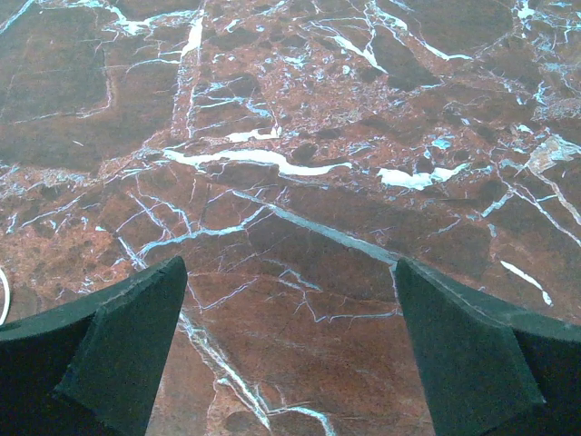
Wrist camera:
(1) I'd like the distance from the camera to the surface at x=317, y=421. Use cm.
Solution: It's about 17.1 cm away.
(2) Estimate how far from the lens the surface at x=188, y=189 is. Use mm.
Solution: I'd estimate 230 mm.
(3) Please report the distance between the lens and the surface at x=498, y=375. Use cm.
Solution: It's roughly 7.6 cm from the lens.
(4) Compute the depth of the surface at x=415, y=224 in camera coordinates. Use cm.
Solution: About 21.0 cm from the camera.
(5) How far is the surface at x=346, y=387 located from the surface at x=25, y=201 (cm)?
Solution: Close to 23.2 cm.
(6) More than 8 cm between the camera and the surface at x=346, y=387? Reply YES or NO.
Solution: YES.
